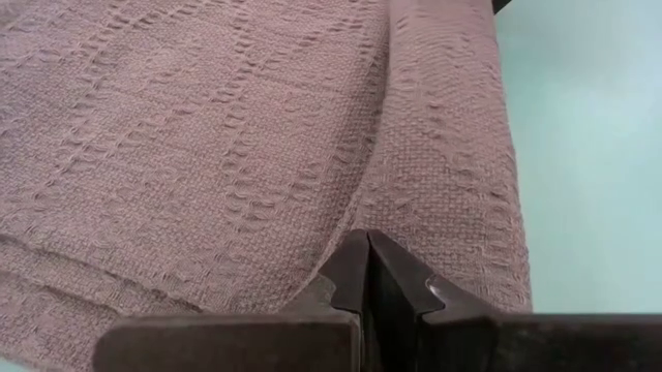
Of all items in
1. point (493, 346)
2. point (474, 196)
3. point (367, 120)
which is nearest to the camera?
point (493, 346)

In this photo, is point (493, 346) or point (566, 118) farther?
point (566, 118)

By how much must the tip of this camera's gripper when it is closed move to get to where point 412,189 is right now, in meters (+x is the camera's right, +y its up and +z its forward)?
(0.018, 0.019, 0.009)

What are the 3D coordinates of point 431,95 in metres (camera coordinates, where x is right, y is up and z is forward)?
(0.041, 0.039, 0.139)

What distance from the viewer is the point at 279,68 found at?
0.191 metres

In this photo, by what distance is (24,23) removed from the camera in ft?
0.640

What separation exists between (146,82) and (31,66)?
6.3 centimetres

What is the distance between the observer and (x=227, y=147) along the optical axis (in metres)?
0.164

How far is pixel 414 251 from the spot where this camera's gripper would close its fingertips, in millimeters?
16

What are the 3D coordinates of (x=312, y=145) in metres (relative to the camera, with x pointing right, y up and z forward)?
(-0.010, 0.022, 0.167)

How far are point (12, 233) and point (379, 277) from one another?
0.512 ft

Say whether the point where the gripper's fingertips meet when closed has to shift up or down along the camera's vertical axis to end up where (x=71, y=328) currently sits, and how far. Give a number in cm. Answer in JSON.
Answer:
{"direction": "down", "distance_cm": 3.4}

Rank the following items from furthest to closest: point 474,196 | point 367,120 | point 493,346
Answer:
1. point 367,120
2. point 474,196
3. point 493,346

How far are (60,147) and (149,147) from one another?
43mm

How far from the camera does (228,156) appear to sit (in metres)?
0.162

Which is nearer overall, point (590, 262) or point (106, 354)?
point (106, 354)

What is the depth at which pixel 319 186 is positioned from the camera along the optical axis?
0.510 feet

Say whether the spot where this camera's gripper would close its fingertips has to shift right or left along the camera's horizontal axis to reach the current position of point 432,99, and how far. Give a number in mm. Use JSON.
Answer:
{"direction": "right", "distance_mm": 31}

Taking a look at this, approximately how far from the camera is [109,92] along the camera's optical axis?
0.583 ft

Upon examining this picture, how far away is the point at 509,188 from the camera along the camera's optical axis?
11.9 centimetres

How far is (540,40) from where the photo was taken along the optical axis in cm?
21.5

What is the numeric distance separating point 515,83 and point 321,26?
122 mm

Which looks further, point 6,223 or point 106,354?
point 6,223

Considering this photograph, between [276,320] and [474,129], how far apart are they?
0.119m

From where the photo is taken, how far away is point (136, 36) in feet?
0.646

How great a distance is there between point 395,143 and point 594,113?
0.461ft

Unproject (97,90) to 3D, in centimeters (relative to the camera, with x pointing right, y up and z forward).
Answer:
(-12.7, 5.3, 17.8)
